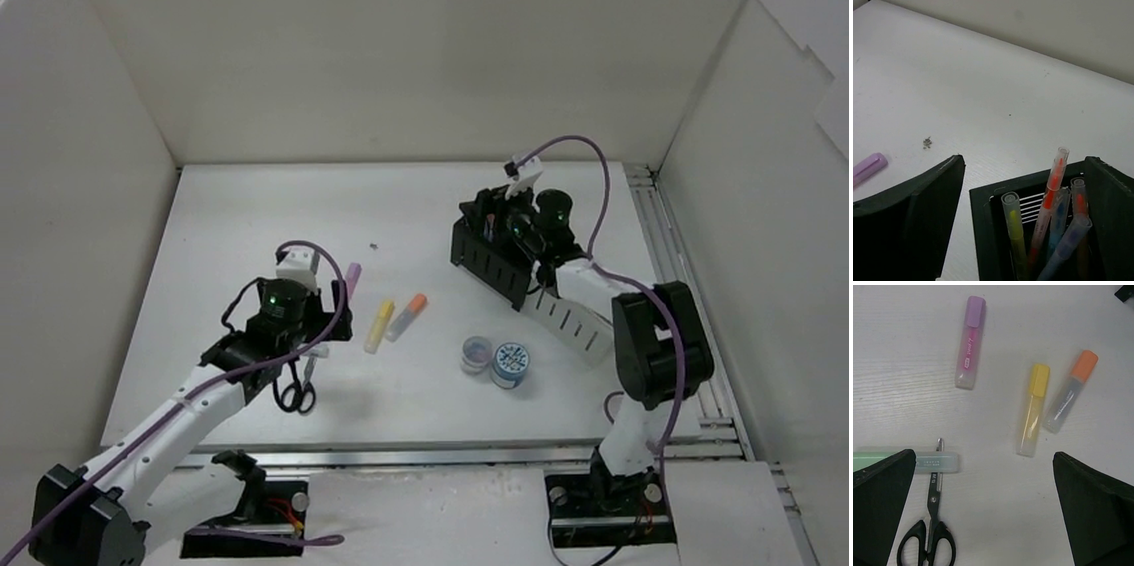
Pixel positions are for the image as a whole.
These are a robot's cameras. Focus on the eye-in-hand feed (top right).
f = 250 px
Relative to the jaws, the side-to-side position of the black organizer at (983, 230) is 27 millimeters to the left.
